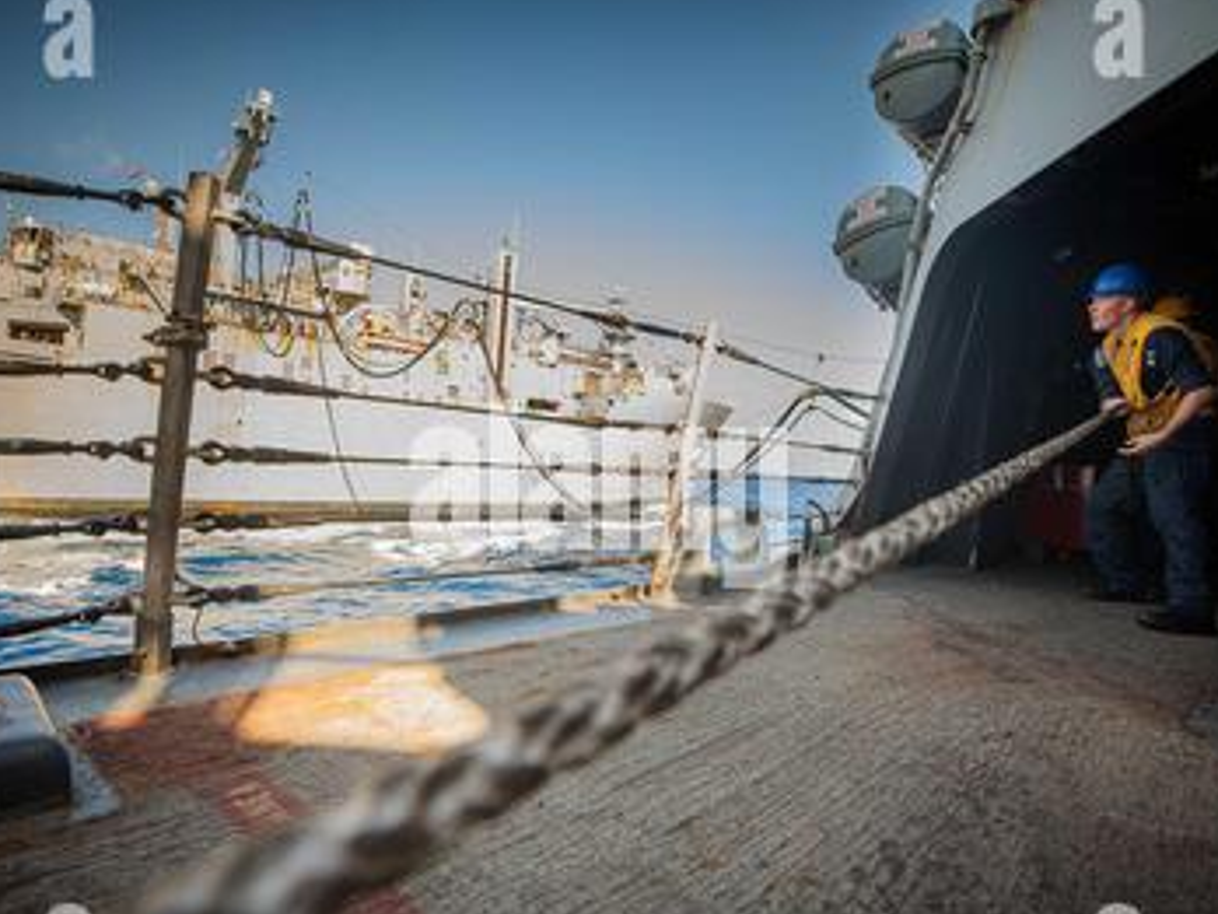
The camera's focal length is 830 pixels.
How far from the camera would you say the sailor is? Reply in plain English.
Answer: The sailor lies at roughly 3.63 meters from the camera.
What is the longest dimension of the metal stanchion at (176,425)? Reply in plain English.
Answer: The longest measurement of the metal stanchion at (176,425) is around 1.33 meters.
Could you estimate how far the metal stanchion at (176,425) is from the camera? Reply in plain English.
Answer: The metal stanchion at (176,425) has a depth from the camera of 2.20 meters.
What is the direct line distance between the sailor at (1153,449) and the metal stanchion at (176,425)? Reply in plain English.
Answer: The distance separating the sailor at (1153,449) and the metal stanchion at (176,425) is roughly 3.83 meters.
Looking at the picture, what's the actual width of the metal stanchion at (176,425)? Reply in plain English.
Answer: The span of the metal stanchion at (176,425) from edge to edge is 0.08 meters.
